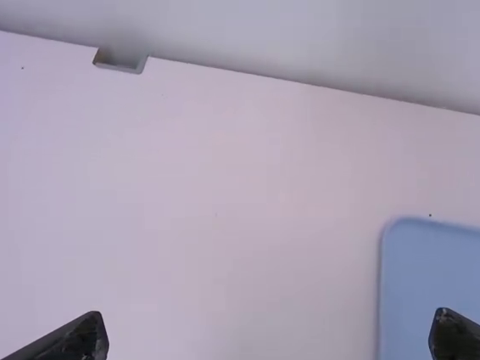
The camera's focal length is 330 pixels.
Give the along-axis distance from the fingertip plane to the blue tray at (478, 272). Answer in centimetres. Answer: Around 22.6 centimetres
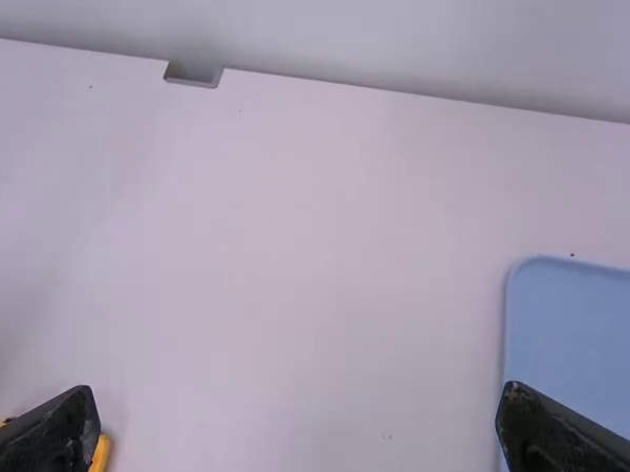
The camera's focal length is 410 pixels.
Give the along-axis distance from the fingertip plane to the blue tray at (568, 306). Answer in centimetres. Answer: Around 23.0 centimetres
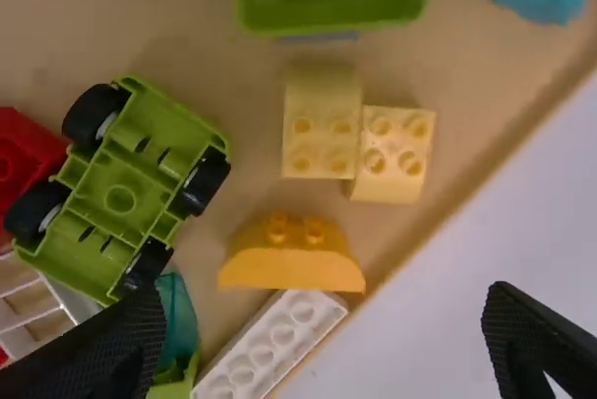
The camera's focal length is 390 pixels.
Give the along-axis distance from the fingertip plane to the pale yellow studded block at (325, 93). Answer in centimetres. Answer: Around 9.7 centimetres
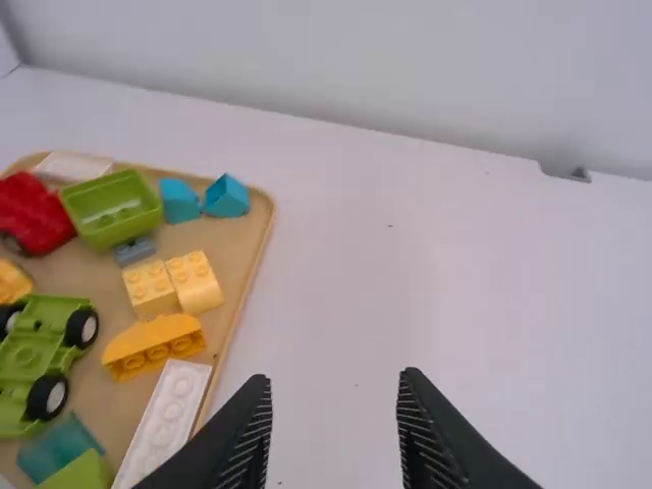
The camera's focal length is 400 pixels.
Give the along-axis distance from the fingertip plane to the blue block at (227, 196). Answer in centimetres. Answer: Around 29.1 centimetres
